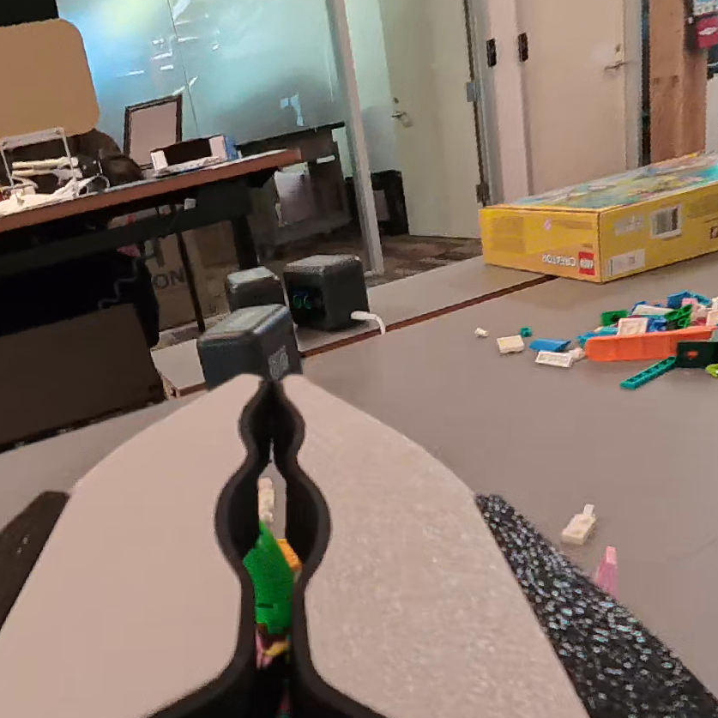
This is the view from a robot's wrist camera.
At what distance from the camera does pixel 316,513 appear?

9 centimeters

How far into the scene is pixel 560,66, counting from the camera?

500 centimeters

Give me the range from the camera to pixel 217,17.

389 centimeters

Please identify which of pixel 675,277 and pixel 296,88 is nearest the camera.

pixel 675,277

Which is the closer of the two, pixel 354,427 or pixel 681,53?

pixel 354,427

